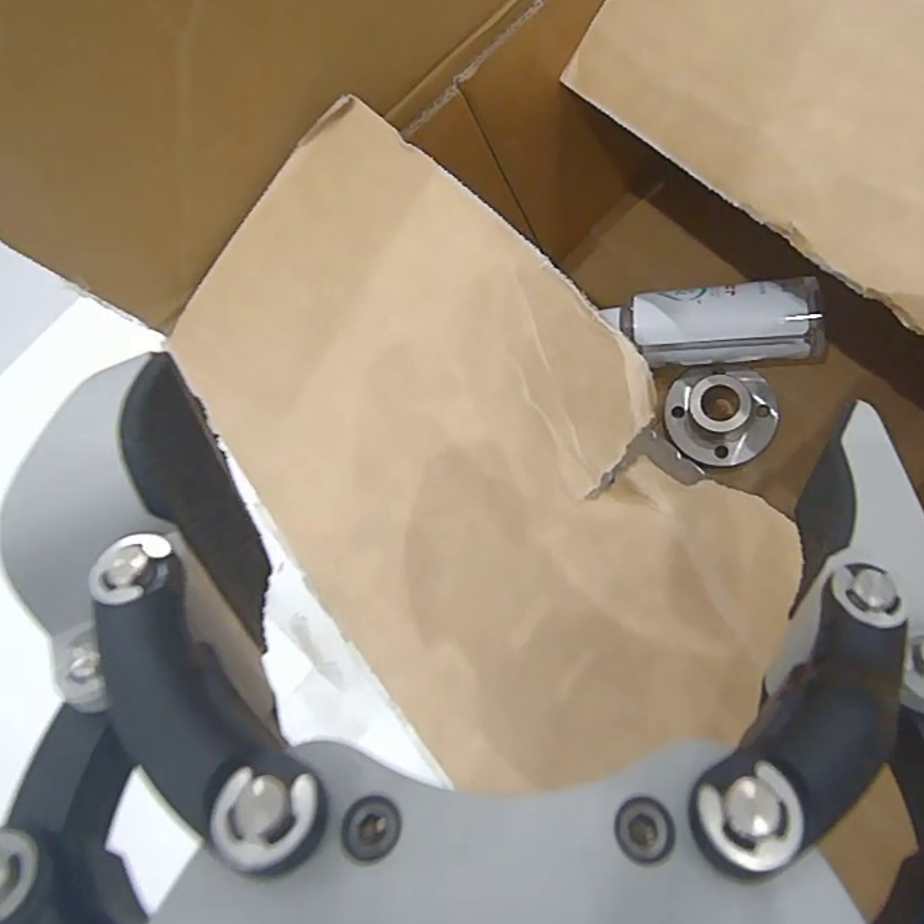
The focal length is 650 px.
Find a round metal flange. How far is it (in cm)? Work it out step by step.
Pixel: (720, 417)
Endpoints: (721, 371), (721, 466)
Size in the image = 466 - 371 = 95 px
Physical size ~ 5.0 cm
Distance = focal length * physical size / size in the image = 650 * 5.0 / 95 = 34.2 cm
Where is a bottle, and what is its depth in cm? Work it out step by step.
Pixel: (744, 324)
Endpoints: (709, 287), (715, 364)
Size in the image = sqrt((715 - 709)**2 + (364 - 287)**2) = 77 px
Physical size ~ 3.8 cm
Distance = focal length * physical size / size in the image = 650 * 3.8 / 77 = 32.1 cm
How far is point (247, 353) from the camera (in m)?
0.23
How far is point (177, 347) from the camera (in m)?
0.24
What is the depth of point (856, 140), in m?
0.22
